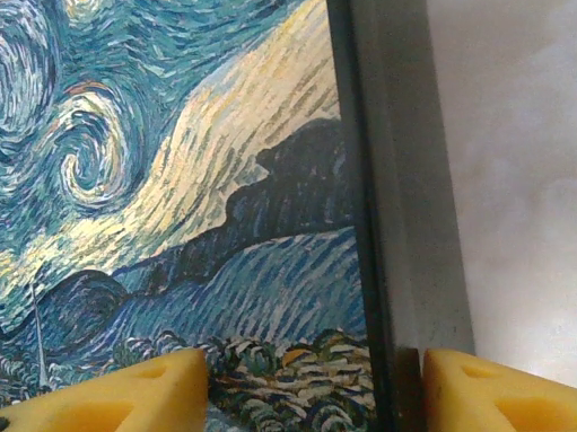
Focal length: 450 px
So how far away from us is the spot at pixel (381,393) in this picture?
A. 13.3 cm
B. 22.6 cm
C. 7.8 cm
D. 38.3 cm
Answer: C. 7.8 cm
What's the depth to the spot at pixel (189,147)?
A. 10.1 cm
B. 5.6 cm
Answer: A. 10.1 cm
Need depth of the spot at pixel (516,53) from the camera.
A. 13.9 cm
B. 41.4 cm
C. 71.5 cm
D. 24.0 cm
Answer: A. 13.9 cm
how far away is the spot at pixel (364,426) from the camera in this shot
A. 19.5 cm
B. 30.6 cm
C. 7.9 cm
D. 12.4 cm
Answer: C. 7.9 cm
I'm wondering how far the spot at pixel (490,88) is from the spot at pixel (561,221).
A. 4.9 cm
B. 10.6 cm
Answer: A. 4.9 cm
